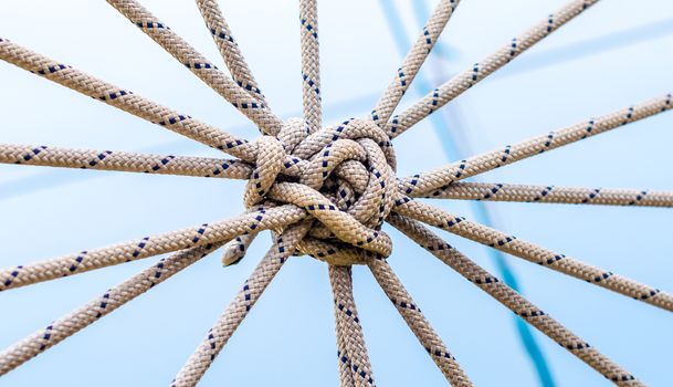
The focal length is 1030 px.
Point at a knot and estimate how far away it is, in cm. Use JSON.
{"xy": [328, 187], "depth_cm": 62.9}
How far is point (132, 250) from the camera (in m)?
0.575
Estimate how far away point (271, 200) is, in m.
0.623
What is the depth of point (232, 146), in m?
0.613
